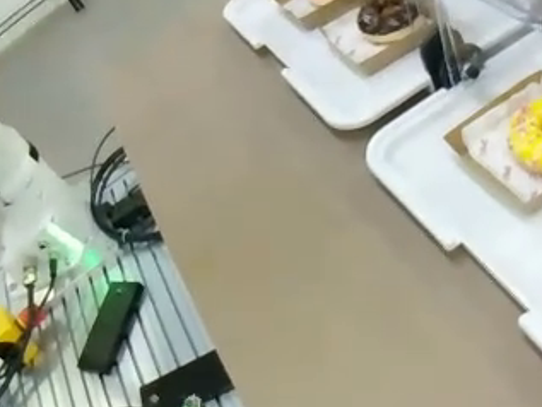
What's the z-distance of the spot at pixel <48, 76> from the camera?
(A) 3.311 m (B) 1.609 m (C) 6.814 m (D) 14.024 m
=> (A) 3.311 m
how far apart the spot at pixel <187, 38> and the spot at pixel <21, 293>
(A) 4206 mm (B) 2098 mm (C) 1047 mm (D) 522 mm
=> (D) 522 mm
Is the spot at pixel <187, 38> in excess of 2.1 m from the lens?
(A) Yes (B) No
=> (B) No
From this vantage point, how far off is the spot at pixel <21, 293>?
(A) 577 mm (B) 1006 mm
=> (B) 1006 mm
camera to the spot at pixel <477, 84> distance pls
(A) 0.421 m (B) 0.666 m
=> (B) 0.666 m
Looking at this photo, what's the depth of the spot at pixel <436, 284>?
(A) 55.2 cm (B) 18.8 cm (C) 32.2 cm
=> (A) 55.2 cm
